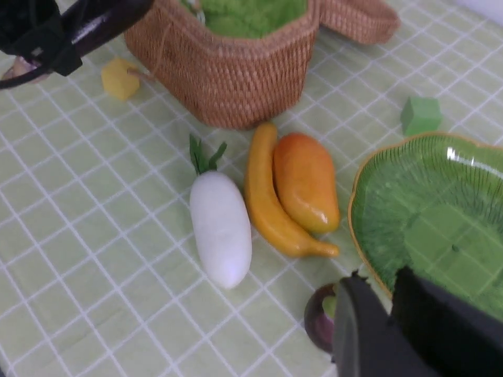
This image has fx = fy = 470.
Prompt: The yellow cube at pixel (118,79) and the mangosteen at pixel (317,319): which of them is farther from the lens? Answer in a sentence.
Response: Of the pair the yellow cube at pixel (118,79) and the mangosteen at pixel (317,319), the one farther out is the yellow cube.

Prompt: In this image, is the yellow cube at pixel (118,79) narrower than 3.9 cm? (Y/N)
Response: N.

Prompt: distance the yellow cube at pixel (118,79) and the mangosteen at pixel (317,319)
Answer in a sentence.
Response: The estimated distance from the mangosteen at pixel (317,319) to the yellow cube at pixel (118,79) is 38.6 cm.

